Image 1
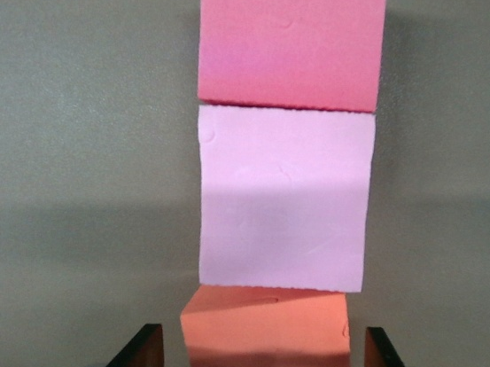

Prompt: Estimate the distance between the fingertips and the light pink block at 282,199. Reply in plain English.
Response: Approximately 8.0 centimeters.

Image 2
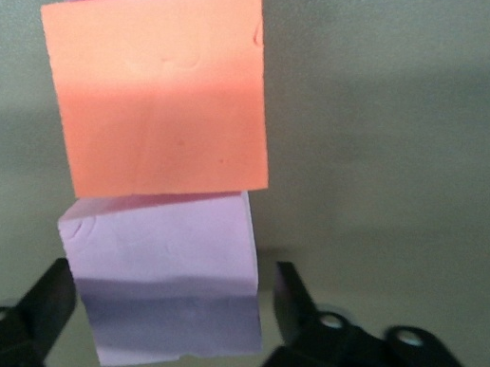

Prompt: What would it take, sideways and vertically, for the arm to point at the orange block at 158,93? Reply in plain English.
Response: Shift it 0.1 centimeters left and 8.1 centimeters up.

